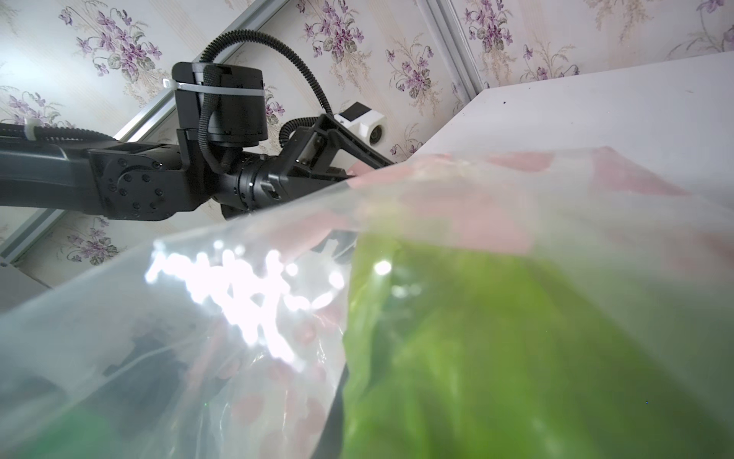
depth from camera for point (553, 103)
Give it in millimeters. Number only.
385
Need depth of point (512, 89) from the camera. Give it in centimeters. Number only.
50
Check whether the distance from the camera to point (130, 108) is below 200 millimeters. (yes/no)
No
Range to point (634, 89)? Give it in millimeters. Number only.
302
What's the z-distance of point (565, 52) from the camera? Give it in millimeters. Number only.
424
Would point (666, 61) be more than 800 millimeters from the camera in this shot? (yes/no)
No
